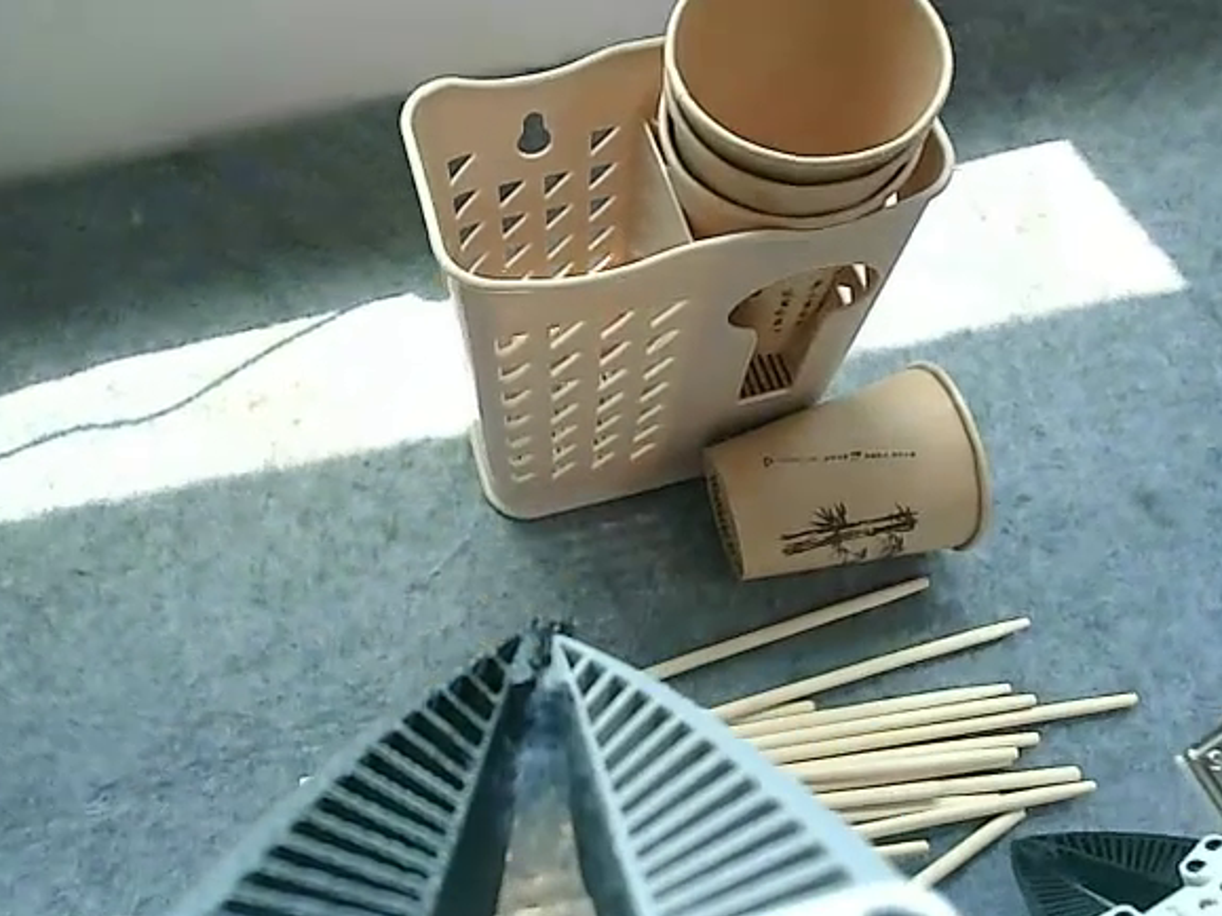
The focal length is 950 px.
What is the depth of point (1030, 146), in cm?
47.1
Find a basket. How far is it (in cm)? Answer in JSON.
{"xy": [615, 368], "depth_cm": 29.8}
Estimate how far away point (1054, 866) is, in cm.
32.1
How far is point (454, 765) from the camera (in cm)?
10.4
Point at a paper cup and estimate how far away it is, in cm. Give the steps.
Position in the image: (868, 475)
Opposite edges: (822, 403), (874, 557)
Apparent size = √((874 - 822)² + (557 - 403)²) = 163 px
Actual size ≈ 5.9 cm
Depth = focal length · actual size / apparent size = 950 · 5.9 / 163 = 34.4 cm
